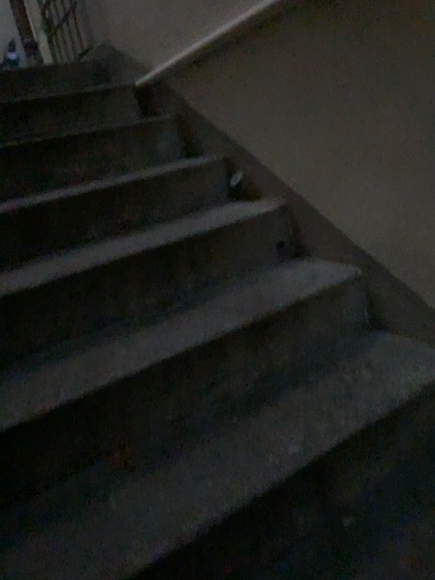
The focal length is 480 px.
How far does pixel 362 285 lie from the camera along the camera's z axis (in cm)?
143

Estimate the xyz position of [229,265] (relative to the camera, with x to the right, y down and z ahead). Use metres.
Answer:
(0.04, -0.06, 1.57)

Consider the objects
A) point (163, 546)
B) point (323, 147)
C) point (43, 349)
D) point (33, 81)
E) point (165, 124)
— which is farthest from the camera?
point (33, 81)

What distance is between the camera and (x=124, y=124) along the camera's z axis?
79.9 inches

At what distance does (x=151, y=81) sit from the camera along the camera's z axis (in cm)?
225

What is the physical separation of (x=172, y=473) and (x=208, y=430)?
0.15 metres

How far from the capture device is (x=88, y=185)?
5.31 feet

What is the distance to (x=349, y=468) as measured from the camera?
3.46ft

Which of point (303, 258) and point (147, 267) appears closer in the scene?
point (147, 267)

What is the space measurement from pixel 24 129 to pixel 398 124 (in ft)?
4.77

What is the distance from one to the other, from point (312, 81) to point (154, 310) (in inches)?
30.9

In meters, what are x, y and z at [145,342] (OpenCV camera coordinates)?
(-0.17, 0.14, 1.18)

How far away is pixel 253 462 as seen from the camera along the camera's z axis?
0.99 meters

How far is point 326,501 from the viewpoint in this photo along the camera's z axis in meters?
1.04

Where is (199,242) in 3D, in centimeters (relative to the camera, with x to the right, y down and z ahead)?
(-5, -13, 150)

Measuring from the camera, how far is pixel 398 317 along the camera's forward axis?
135 centimetres

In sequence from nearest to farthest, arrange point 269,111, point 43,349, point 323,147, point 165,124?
point 43,349 < point 323,147 < point 269,111 < point 165,124

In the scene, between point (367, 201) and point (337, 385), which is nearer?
point (337, 385)

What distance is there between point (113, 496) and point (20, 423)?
9.6 inches

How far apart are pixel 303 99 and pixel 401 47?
363mm

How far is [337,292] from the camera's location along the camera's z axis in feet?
4.58

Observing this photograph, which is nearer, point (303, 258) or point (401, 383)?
point (401, 383)

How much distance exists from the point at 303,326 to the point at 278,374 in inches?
6.3
